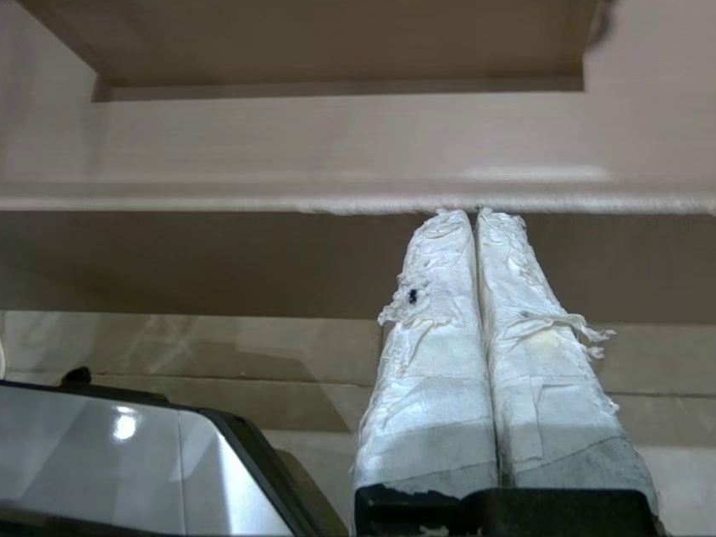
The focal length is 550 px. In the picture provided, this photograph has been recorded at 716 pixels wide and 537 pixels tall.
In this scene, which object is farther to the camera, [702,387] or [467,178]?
[702,387]

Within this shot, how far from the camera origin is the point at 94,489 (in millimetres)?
430

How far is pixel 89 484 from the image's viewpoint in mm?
433

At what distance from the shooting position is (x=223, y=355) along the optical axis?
0.698 meters

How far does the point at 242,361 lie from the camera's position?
2.262 feet

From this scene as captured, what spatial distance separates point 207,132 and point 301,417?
0.340 metres

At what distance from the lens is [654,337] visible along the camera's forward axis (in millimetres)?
587

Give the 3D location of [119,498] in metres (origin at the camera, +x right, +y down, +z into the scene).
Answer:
(-0.173, 0.169, 0.424)

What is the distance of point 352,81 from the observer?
1.551 feet

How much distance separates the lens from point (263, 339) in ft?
2.271

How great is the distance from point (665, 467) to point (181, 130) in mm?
588

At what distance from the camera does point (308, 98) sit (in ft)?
1.569

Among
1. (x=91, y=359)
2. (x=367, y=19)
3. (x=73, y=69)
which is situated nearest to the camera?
(x=367, y=19)

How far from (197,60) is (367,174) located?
0.175 meters

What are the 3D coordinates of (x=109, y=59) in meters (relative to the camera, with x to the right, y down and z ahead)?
(-0.209, -0.178, 0.489)

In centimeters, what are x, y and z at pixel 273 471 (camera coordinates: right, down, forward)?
(-6.7, 16.6, 45.8)

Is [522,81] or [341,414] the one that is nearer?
[522,81]

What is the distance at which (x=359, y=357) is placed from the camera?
657 mm

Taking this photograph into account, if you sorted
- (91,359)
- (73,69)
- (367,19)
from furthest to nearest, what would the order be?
1. (91,359)
2. (73,69)
3. (367,19)

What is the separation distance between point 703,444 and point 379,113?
0.483 meters

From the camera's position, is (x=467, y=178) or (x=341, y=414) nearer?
(x=467, y=178)

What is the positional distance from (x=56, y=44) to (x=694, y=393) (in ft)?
2.455

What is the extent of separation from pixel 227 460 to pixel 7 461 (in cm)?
17.3
